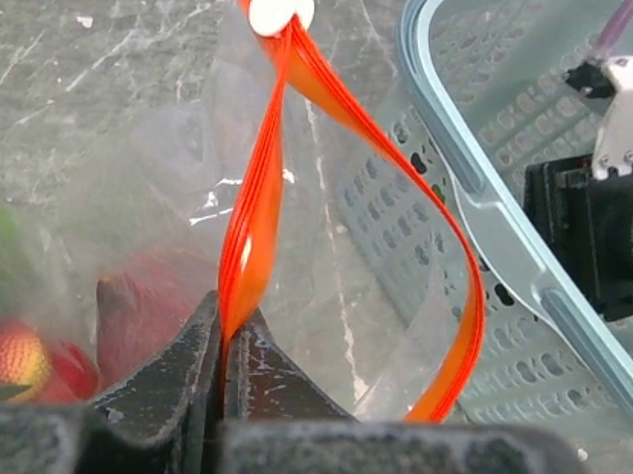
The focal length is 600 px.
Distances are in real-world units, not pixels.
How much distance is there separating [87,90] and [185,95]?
2.90 inches

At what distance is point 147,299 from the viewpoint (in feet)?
1.249

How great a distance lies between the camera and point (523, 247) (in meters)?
0.295

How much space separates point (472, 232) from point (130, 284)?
21.5 cm

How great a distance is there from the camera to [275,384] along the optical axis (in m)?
0.100

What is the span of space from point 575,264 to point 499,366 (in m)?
0.075

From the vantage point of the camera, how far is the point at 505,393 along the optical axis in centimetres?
37.8

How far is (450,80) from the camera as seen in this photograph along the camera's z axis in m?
0.480

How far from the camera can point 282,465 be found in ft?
0.121

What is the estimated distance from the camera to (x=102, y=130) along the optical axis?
1.384 ft

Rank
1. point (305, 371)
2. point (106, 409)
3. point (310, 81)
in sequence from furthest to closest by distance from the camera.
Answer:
point (305, 371), point (310, 81), point (106, 409)

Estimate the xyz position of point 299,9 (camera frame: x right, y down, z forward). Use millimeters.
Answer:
(-5, -58, 153)

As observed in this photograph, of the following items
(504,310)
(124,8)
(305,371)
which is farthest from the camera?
(124,8)

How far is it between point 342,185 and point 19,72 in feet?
0.828

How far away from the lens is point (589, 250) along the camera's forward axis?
1.163 ft

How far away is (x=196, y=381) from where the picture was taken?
3.70 inches

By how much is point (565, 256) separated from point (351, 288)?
5.68 inches

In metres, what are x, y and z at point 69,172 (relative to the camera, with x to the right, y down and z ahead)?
(-0.172, -0.045, 0.400)

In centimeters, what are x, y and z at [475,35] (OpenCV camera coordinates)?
(11.1, -14.2, 43.3)

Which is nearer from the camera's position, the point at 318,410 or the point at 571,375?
the point at 318,410

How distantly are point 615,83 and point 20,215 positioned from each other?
0.359 meters

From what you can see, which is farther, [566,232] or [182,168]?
[182,168]
